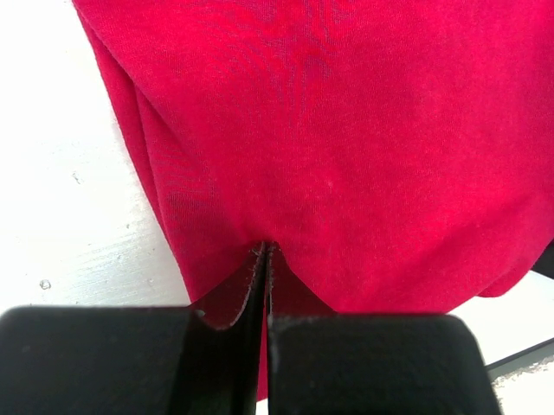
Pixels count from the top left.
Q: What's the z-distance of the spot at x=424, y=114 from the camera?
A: 14.6 centimetres
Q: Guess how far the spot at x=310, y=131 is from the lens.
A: 13.7 centimetres
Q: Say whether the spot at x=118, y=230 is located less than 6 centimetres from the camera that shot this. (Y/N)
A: N
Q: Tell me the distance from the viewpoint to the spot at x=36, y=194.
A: 12.4 centimetres
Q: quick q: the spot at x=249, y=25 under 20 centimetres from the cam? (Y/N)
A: Y
